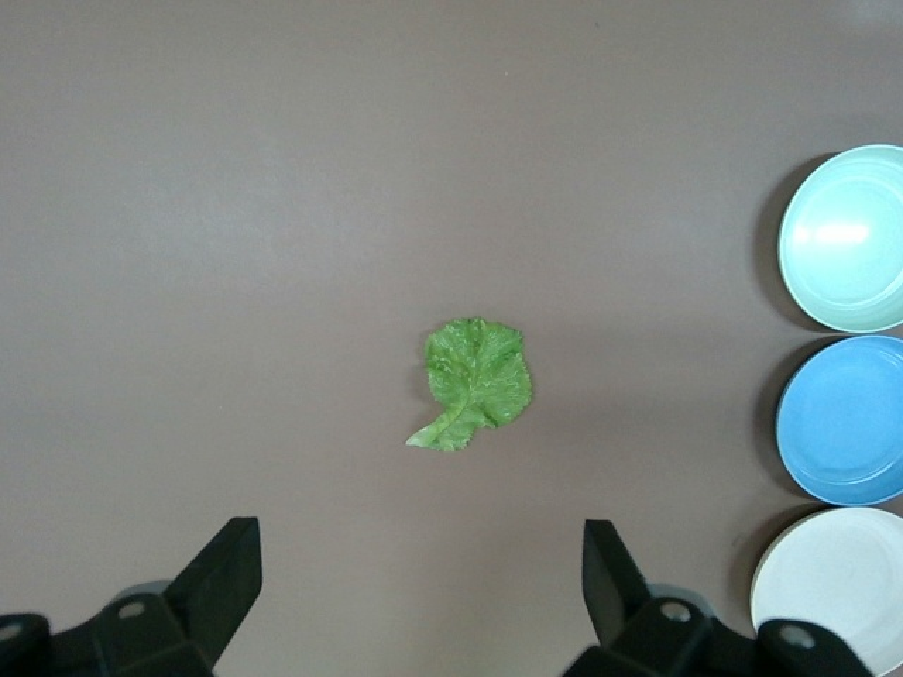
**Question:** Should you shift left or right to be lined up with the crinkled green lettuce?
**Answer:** right

